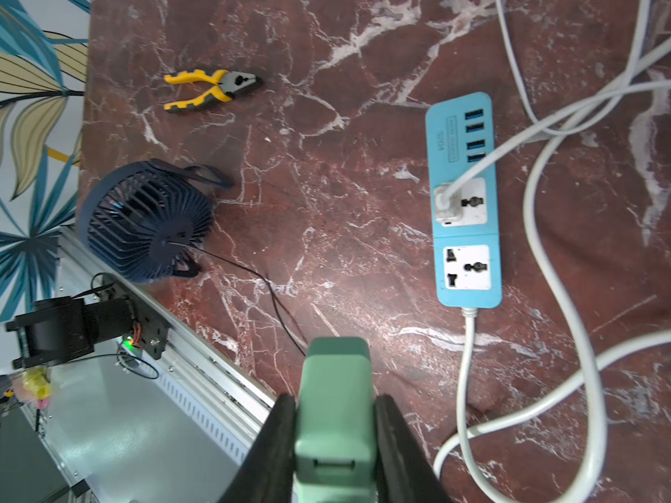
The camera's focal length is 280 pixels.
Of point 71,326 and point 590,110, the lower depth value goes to point 590,110.
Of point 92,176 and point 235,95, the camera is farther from point 92,176.
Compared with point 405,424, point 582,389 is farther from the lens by 15.2 centimeters.
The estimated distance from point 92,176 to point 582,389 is 79.0 centimeters.
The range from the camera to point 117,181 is 29.4 centimeters.
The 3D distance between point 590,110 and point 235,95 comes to 36.7 centimeters.
